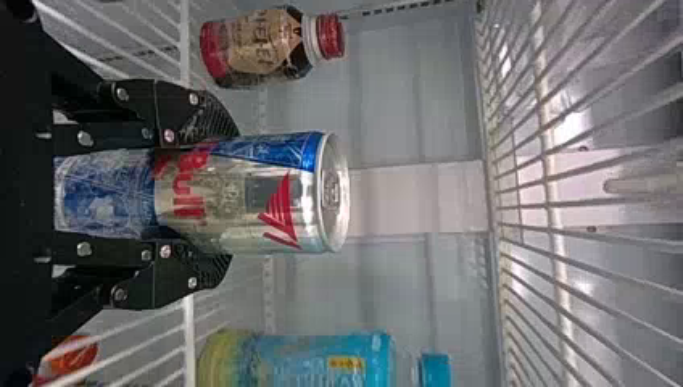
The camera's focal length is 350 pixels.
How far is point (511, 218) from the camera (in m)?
0.36
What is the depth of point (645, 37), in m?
0.37
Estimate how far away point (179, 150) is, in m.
0.14
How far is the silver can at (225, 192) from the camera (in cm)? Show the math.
True size ≈ 7.9 cm
Edges: (155, 192), (348, 192)
Size in pixels = 348 - 155 = 193 px
Depth = focal length × true size / size in pixels = 350 × 7.9 / 193 = 14.3 cm
